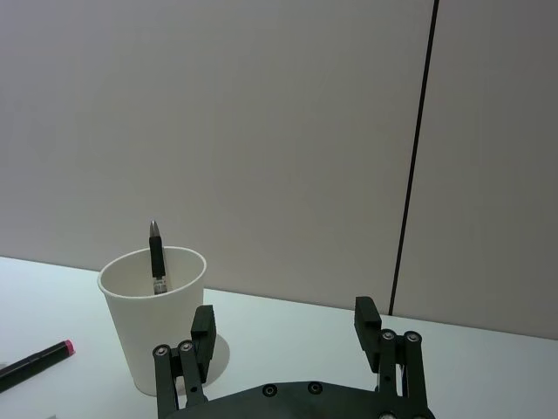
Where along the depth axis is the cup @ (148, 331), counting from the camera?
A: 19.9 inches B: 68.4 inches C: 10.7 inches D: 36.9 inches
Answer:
C
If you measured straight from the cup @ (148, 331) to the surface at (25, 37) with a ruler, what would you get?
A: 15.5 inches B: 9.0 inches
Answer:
A
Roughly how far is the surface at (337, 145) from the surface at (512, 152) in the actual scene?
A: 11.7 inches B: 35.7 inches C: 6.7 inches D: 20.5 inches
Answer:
C
